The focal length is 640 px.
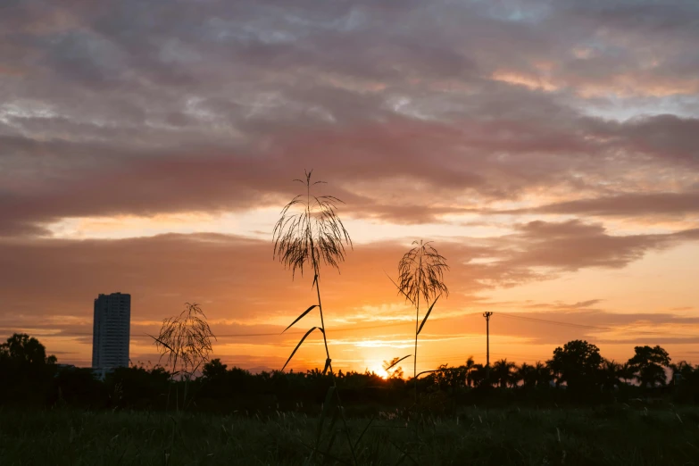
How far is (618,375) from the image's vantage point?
63.1m

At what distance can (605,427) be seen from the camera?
1099 cm

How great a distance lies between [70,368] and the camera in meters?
28.5

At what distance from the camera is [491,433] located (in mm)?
8570

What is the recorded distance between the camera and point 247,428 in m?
10.0

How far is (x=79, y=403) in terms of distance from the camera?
24.9 m

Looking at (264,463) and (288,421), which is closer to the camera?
(264,463)

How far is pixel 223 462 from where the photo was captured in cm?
617

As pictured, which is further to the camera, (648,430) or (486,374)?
(486,374)

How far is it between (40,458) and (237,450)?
2105mm

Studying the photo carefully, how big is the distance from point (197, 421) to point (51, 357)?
21.9m

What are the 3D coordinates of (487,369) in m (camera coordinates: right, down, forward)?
(16.19, 15.93, 75.06)

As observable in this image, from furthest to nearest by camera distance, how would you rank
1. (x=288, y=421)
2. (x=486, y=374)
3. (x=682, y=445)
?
1. (x=486, y=374)
2. (x=288, y=421)
3. (x=682, y=445)

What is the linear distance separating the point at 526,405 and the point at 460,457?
3082 cm

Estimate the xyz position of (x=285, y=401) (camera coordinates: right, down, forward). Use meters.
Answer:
(-2.96, 7.76, 29.56)

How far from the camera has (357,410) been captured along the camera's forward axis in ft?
74.1

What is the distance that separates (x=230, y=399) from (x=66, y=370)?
24.2ft

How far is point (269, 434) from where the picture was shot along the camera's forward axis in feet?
28.3

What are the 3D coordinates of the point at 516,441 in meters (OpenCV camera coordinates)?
(2.11, 2.64, 8.12)

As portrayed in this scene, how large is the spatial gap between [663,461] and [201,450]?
17.3 feet

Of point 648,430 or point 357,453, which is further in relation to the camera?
point 648,430

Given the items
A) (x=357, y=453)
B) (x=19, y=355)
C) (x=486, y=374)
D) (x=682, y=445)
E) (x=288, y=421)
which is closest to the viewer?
(x=357, y=453)

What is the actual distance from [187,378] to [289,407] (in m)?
21.5
